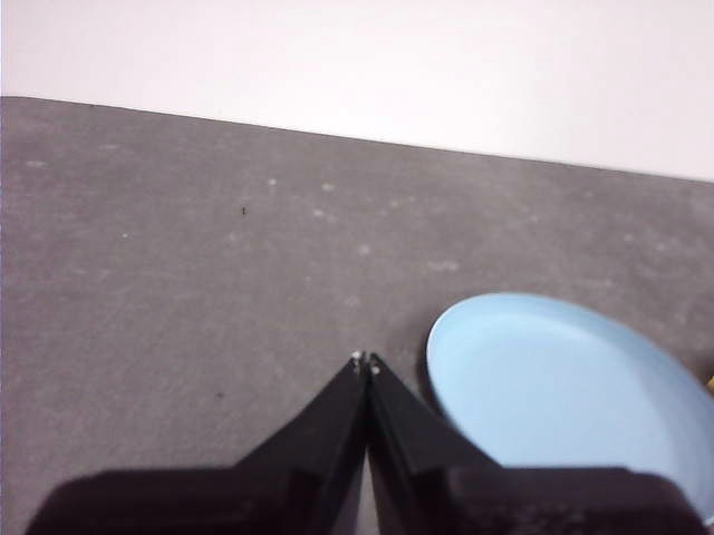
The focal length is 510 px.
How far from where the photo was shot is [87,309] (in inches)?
13.68

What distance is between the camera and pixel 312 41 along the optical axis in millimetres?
697

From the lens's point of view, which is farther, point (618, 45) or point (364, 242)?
point (618, 45)

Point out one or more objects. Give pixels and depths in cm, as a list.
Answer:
- plate [569,390]: 35.7 cm

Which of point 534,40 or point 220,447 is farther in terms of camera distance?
point 534,40

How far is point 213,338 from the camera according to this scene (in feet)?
1.131

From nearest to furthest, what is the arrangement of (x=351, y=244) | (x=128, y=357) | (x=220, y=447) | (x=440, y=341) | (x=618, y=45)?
(x=220, y=447) < (x=128, y=357) < (x=440, y=341) < (x=351, y=244) < (x=618, y=45)

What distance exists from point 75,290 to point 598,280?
0.472m

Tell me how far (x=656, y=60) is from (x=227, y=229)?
2.282 ft

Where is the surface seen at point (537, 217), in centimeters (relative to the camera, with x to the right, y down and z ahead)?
(21.3, -6.3, 63.1)

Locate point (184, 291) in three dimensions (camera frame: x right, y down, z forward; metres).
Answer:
(-0.137, 0.018, 0.384)

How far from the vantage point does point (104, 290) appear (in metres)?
0.367

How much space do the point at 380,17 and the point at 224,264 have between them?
454mm

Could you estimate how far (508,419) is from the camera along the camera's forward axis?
1.062 feet

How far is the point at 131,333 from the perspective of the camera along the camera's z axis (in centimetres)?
33.5

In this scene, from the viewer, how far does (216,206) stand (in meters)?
0.509

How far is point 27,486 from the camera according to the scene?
0.237m
